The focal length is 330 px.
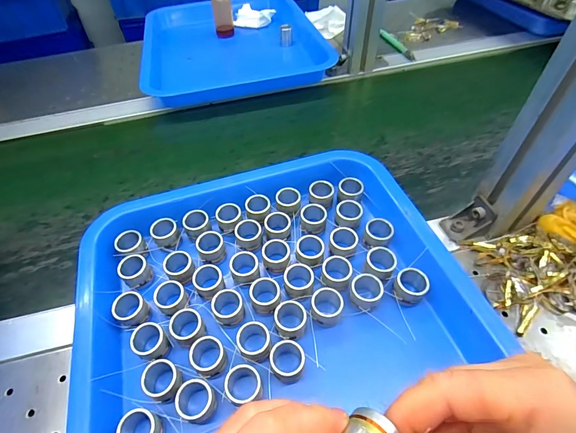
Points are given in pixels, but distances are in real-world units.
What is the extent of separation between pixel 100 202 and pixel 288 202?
0.224 meters

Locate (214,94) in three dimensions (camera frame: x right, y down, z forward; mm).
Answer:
(-116, -189, 516)

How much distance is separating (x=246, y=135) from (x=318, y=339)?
0.951ft

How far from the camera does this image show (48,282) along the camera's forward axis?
0.312 meters

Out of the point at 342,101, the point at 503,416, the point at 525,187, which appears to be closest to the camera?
the point at 503,416

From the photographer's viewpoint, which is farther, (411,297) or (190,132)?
(190,132)

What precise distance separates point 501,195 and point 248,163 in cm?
26.8

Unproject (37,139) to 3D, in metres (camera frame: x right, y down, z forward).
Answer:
(-0.357, -0.110, 0.459)

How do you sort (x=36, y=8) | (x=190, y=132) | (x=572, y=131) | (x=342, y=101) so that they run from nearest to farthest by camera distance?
(x=572, y=131)
(x=190, y=132)
(x=342, y=101)
(x=36, y=8)

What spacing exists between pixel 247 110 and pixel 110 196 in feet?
0.755

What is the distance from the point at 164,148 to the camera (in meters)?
0.442

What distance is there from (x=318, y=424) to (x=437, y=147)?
0.387 metres

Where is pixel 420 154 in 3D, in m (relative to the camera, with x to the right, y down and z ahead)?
(0.162, -0.076, 0.422)

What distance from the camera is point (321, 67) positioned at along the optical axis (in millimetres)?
517

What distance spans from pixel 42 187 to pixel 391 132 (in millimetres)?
445

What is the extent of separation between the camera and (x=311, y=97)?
0.514 metres

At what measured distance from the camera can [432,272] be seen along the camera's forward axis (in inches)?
11.08

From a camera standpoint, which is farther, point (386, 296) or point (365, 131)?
point (365, 131)

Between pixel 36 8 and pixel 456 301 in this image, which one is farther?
pixel 36 8

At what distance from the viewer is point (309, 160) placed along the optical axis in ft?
1.164

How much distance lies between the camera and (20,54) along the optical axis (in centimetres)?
146.5

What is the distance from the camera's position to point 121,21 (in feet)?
4.558

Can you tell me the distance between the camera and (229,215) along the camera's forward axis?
0.327 m
